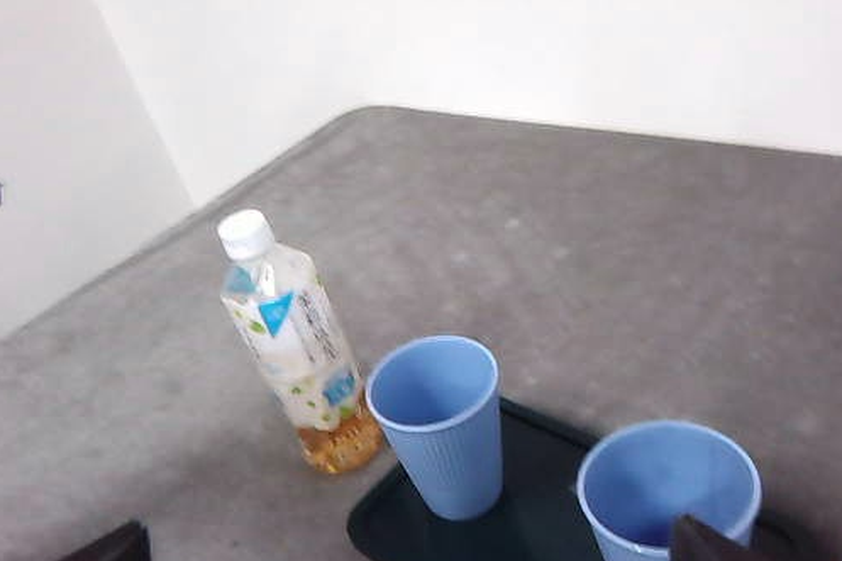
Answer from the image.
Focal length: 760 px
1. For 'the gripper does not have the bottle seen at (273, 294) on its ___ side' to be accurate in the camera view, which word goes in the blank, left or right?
right
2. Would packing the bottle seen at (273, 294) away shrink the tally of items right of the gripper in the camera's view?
no
